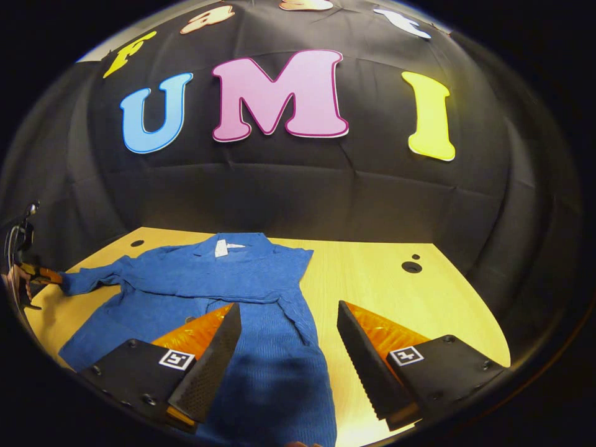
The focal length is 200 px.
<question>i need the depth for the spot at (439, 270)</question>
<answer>410 mm.</answer>
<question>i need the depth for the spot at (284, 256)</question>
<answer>472 mm.</answer>
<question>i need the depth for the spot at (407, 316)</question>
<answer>279 mm.</answer>
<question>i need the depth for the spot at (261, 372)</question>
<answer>179 mm.</answer>
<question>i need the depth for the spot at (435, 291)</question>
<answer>334 mm.</answer>
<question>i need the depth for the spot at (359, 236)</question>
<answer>575 mm.</answer>
